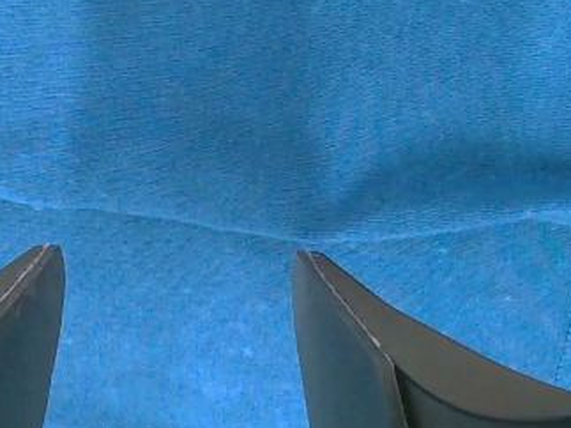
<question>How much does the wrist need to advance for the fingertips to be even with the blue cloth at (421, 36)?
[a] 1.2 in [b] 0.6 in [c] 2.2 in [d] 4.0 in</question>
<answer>c</answer>
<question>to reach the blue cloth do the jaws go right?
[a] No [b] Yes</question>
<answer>b</answer>
